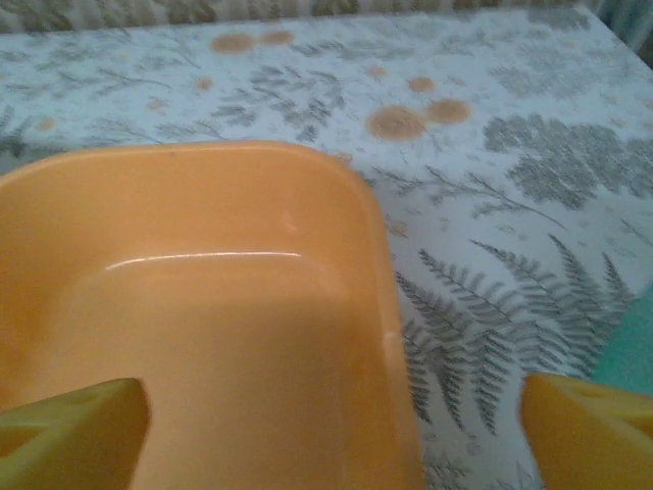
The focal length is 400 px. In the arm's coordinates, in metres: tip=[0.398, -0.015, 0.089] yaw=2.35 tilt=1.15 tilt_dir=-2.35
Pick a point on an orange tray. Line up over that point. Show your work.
Orange tray: pixel (218, 273)
Where the gripper would land: (339, 466)
Offset right in the image ≈ -0.059 m
Offset up in the image ≈ 0.087 m
Image right, in the arm's axes = (cos(yaw), sin(yaw)) = (cos(2.35), sin(2.35)) = (-0.703, 0.711)
Image up, in the arm's axes = (-sin(yaw), cos(yaw)) = (-0.711, -0.703)
Move = offset right × image right + offset up × image up = -0.059 × (-0.703, 0.711) + 0.087 × (-0.711, -0.703) = (-0.020, -0.103) m
Goal = tip + move = (0.398, -0.015) + (-0.020, -0.103) = (0.378, -0.118) m
Distance to move = √((-0.020)² + (-0.103)²) = 0.105 m
Already lined up (within 0.02 m)? 0.105 ≥ 0.02, so no
